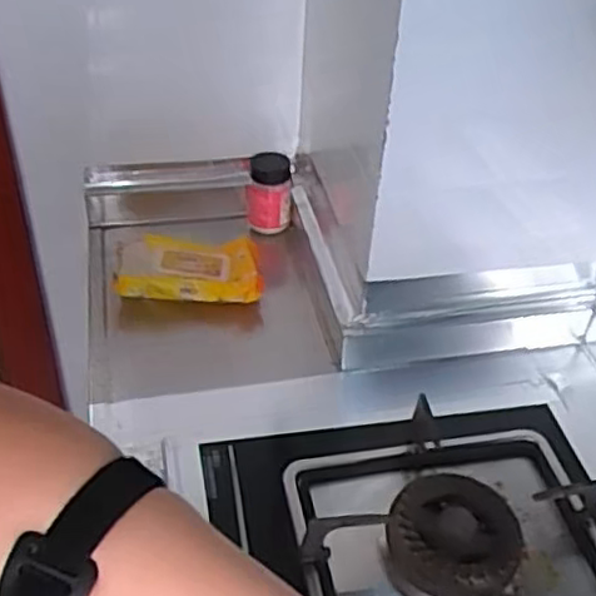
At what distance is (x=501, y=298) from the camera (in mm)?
908

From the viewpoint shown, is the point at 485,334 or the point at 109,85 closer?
the point at 485,334

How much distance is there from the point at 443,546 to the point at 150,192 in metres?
0.64

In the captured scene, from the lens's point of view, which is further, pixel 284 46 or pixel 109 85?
pixel 109 85

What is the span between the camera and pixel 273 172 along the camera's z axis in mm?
1059

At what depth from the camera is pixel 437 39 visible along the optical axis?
749mm

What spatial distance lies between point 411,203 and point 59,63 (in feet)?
3.02

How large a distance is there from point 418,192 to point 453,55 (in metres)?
0.18

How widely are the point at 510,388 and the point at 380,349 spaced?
0.16 meters

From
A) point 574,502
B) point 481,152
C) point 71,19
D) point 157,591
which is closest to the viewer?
point 157,591

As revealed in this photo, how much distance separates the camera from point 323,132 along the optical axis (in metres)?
1.33

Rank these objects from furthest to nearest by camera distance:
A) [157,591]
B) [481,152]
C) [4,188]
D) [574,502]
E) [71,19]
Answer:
[71,19] > [4,188] > [481,152] > [574,502] > [157,591]

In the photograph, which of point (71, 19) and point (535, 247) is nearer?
point (535, 247)

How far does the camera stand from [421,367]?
0.92 metres

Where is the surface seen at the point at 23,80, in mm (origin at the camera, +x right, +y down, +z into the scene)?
(-561, -444, 1567)

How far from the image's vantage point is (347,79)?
4.038ft

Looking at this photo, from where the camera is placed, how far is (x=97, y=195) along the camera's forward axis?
107.5 centimetres

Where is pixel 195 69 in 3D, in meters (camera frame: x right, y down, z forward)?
(-0.190, -0.426, 1.428)

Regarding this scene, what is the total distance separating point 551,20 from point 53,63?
108.6cm

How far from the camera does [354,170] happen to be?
41.69 inches

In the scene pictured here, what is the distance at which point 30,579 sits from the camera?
11.64 inches

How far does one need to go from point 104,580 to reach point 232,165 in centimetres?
85.6

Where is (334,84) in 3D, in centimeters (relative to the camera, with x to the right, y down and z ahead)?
(6.0, -34.8, 125.1)
